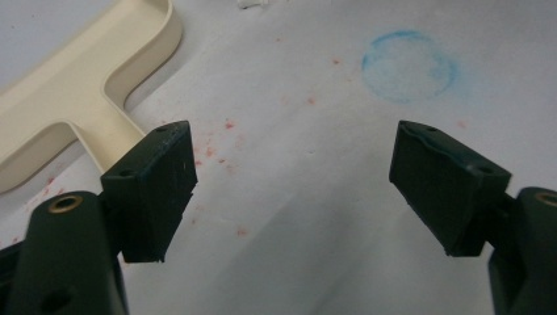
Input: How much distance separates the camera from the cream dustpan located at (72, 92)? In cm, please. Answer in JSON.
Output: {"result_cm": 19.7}
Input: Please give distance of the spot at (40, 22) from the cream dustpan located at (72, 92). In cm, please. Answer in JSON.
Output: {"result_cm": 11.7}
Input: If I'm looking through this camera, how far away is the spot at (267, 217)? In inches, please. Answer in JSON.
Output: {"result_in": 5.1}
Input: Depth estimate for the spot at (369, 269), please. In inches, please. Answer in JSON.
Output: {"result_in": 4.4}
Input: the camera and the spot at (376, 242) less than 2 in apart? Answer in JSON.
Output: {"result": false}
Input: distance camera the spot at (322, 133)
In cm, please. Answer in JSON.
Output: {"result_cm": 14.2}
